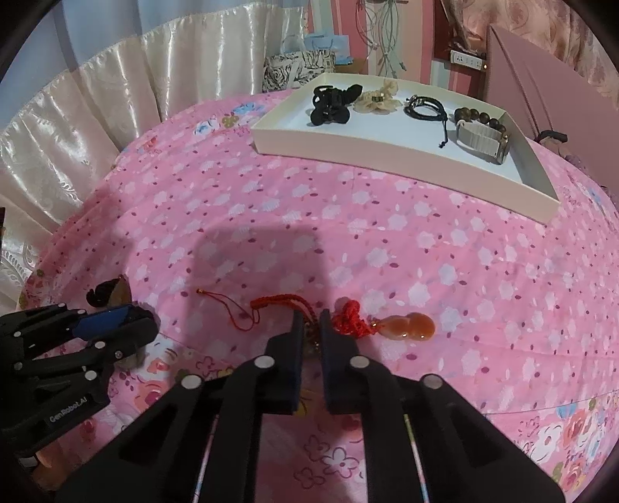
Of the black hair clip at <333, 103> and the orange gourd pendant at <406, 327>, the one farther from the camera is the black hair clip.
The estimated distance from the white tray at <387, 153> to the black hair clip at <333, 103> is 4.8 in.
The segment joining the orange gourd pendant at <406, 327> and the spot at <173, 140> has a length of 15.1 in.
